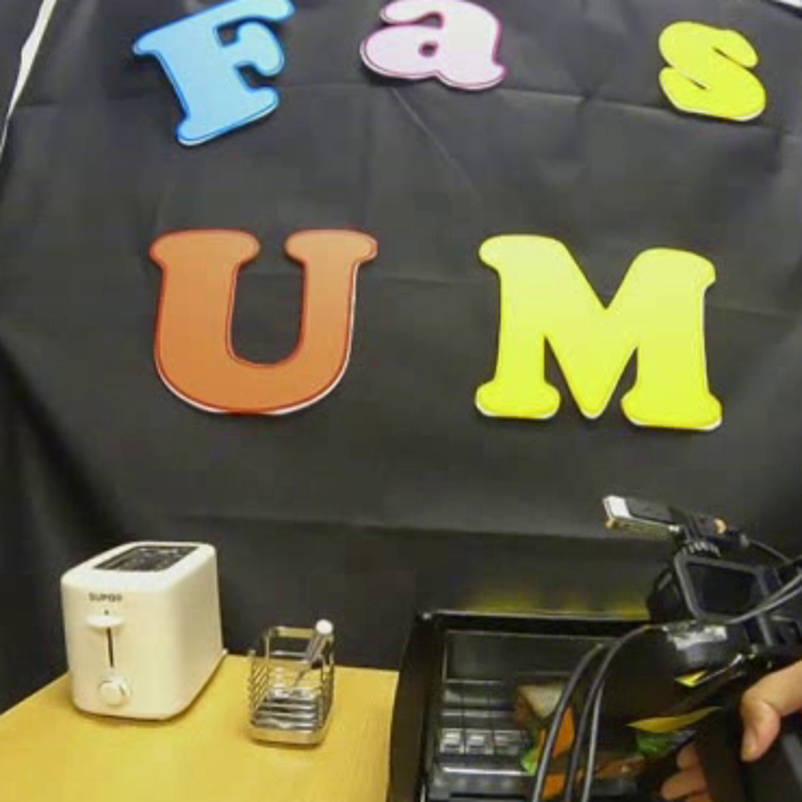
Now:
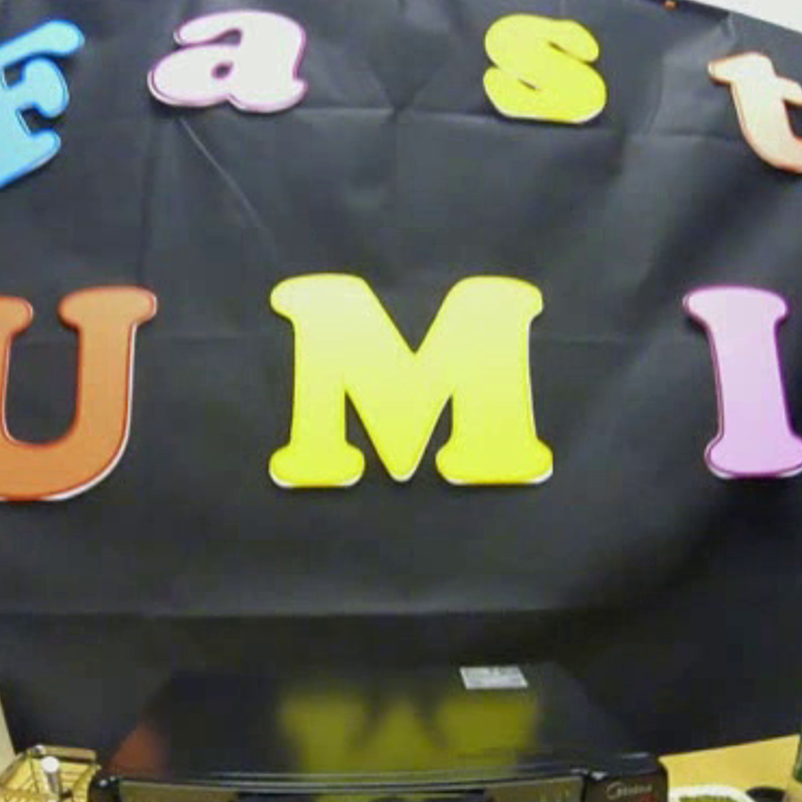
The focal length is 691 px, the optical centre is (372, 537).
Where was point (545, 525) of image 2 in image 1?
[712, 469]
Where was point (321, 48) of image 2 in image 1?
[515, 37]
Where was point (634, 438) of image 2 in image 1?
[790, 399]
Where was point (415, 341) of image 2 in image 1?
[605, 299]
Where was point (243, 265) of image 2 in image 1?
[453, 221]
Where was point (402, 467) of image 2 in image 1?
[592, 406]
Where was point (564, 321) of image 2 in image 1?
[733, 293]
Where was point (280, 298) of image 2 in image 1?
[488, 252]
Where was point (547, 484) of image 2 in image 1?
[716, 432]
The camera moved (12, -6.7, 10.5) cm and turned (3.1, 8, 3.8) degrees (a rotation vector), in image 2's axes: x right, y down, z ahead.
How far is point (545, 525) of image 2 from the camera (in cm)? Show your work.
Match in image 1: (712, 469)
Lens distortion: too large to triangulate
Depth by eye ≈ 80.2 cm
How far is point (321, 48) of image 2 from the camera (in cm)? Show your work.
Match in image 1: (515, 37)
Lens distortion: too large to triangulate
Depth by eye ≈ 73.2 cm
